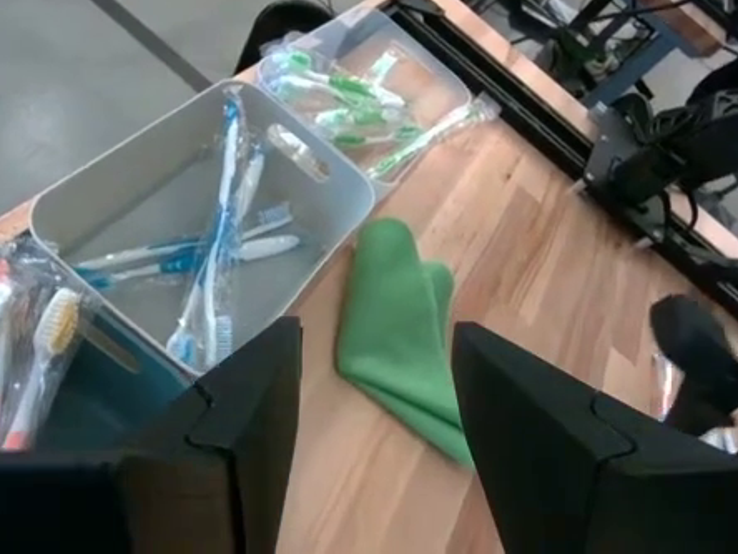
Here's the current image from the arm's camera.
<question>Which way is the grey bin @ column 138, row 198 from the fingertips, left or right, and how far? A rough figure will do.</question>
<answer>14 cm to the left</answer>
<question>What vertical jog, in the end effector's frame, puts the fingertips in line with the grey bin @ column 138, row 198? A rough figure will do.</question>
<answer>3 cm down</answer>
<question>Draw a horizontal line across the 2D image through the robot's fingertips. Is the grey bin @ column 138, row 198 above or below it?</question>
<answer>above</answer>
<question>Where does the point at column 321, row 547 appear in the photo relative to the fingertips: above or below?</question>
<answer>below</answer>
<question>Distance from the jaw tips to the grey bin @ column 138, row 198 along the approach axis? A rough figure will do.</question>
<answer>26 cm</answer>
